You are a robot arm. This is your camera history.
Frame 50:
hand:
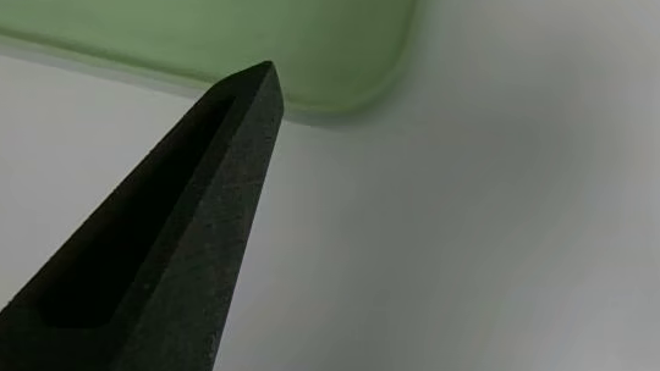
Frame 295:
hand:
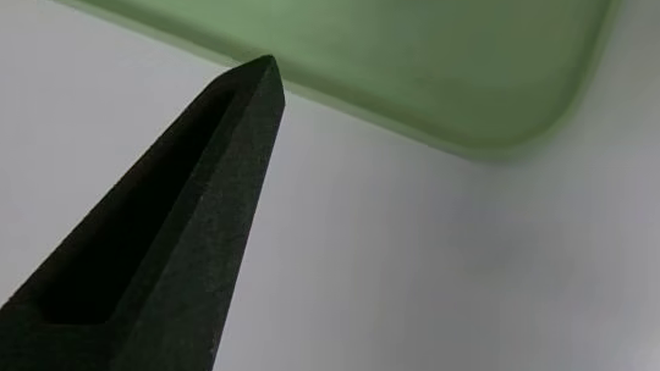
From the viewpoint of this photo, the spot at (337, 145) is 28.2 centimetres away.
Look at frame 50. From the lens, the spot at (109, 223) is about 9.2 centimetres away.
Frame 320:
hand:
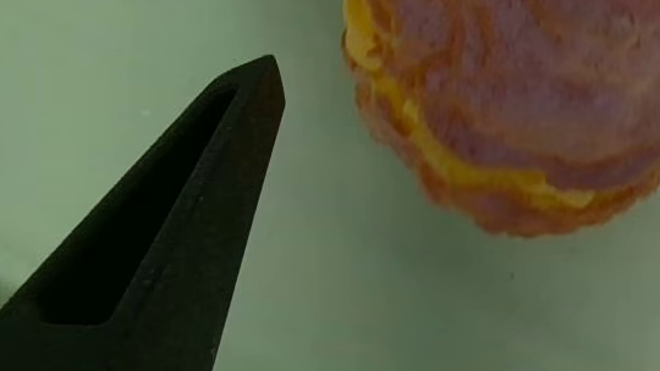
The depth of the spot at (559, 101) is 11.2 centimetres.
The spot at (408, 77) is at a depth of 12.5 centimetres.
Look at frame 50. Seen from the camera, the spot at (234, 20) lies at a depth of 31.7 centimetres.
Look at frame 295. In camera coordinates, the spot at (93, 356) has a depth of 7.6 centimetres.
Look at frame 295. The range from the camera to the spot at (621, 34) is 24.3 centimetres.
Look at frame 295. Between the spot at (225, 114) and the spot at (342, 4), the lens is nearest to the spot at (225, 114).
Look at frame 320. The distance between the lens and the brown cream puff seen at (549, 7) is 10.5 centimetres.
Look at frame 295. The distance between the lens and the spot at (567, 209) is 25.5 centimetres.
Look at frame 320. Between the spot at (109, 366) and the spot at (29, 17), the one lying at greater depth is the spot at (29, 17).
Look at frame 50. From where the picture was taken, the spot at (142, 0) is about 32.7 centimetres away.
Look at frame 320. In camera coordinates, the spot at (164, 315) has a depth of 8.6 centimetres.
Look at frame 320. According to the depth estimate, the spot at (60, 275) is 8.6 centimetres from the camera.
